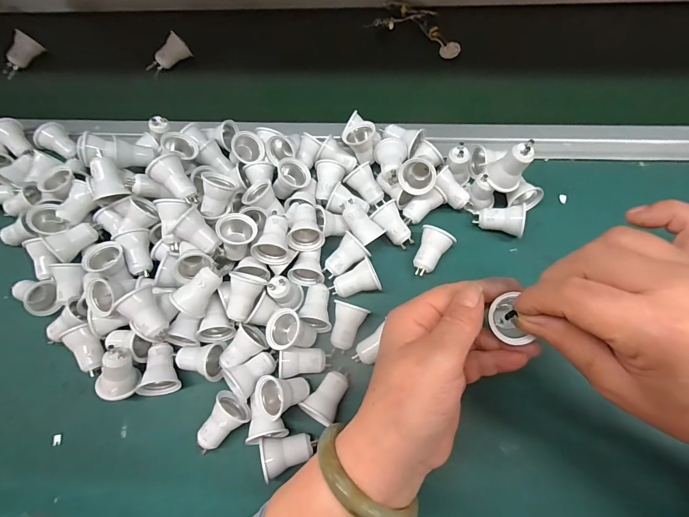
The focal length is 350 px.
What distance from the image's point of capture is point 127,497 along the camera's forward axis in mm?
295

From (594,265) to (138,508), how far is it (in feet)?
1.248

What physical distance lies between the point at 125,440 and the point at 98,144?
0.278m

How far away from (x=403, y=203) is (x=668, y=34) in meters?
0.451

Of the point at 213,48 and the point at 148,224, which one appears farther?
the point at 213,48

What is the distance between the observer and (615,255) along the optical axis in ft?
0.613

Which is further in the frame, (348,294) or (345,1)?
(345,1)

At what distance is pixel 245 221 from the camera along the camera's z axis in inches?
12.43

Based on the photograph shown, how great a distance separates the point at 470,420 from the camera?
0.298 meters

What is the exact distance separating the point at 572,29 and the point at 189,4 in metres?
0.522

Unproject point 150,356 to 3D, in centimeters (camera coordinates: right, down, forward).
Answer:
(-17.2, 8.7, 31.3)

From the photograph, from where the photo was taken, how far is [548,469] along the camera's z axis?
28.9cm

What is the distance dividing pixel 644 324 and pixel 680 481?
0.220 meters

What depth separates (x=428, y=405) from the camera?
0.620 feet

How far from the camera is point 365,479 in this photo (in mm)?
199

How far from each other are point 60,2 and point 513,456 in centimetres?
77.6

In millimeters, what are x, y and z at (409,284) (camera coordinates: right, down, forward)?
(64, 25, 343)

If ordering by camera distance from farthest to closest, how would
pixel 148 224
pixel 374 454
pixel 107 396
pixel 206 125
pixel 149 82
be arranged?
pixel 149 82 → pixel 206 125 → pixel 148 224 → pixel 107 396 → pixel 374 454

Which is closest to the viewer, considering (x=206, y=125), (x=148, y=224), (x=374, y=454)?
(x=374, y=454)

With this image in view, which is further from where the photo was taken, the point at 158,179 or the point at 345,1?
the point at 345,1

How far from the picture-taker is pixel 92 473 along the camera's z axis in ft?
1.002

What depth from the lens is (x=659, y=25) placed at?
0.461 meters

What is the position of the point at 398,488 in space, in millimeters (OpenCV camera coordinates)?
(32, 133, 204)
